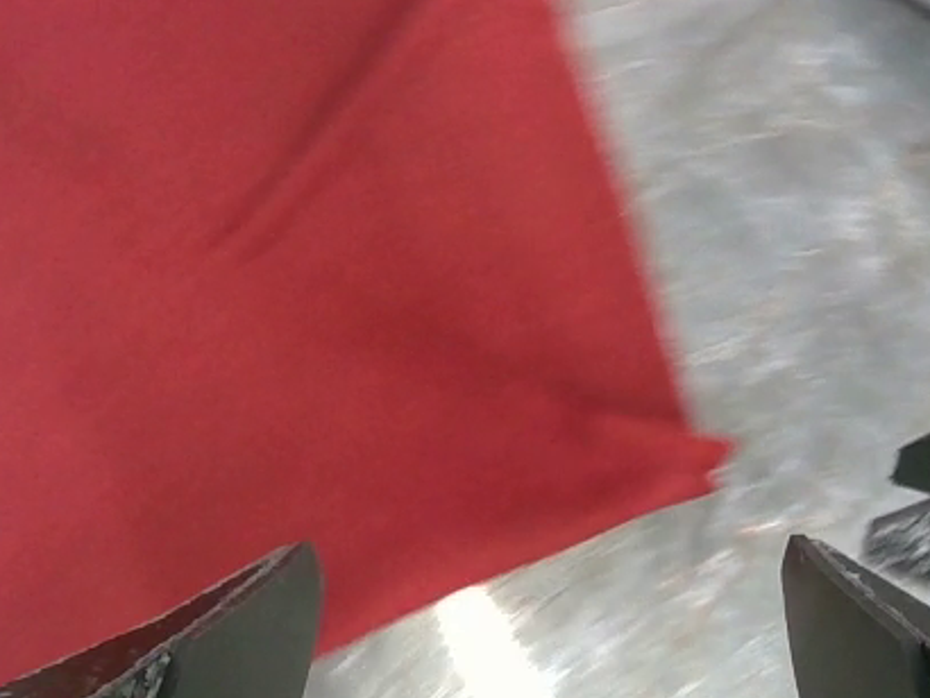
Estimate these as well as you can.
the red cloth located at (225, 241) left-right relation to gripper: Left
